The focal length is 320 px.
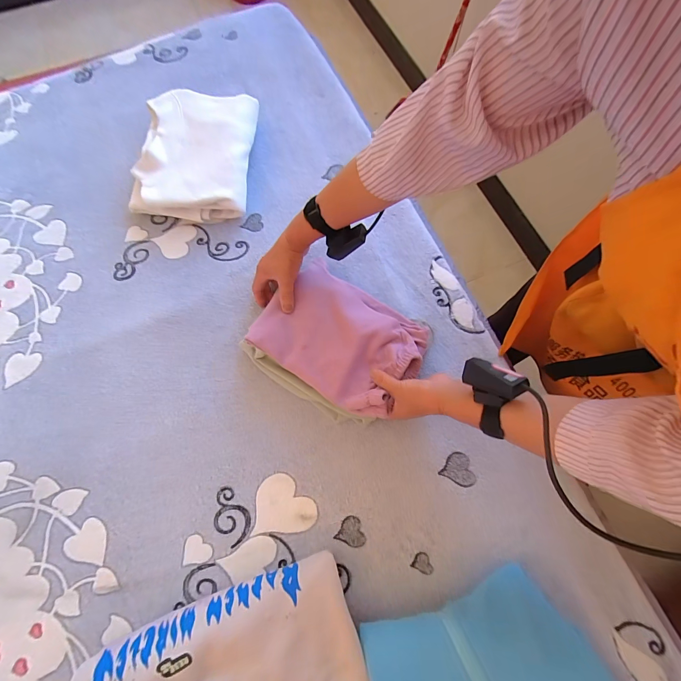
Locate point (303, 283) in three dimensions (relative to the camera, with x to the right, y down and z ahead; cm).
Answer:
(-6.6, -10.2, 56.1)

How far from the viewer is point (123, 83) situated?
0.773 meters

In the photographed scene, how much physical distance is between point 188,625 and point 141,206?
708 millimetres

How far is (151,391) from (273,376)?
21.9 cm

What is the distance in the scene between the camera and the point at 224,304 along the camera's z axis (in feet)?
1.969

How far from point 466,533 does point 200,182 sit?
0.769 metres

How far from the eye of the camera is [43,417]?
0.540 meters

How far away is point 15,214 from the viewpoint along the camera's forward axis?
0.660 m

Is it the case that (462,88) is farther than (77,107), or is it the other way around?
(77,107)

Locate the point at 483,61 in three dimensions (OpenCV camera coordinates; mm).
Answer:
(108, -210, 237)

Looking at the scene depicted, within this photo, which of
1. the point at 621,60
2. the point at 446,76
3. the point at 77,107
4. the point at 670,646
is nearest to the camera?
the point at 621,60

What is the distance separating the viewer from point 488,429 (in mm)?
391

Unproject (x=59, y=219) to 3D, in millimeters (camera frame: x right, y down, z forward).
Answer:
(-586, -253, 656)

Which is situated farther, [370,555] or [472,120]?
[370,555]

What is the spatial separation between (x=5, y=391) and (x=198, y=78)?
0.812 m

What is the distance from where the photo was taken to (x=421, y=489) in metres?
0.512

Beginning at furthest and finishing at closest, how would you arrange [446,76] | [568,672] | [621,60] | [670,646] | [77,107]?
[77,107], [670,646], [568,672], [446,76], [621,60]

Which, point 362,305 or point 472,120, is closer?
point 472,120

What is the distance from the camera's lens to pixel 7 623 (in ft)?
1.511

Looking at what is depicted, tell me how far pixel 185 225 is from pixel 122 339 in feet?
0.849

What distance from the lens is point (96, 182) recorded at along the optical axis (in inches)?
26.77

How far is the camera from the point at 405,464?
523mm

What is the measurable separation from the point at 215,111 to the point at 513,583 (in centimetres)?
98.8
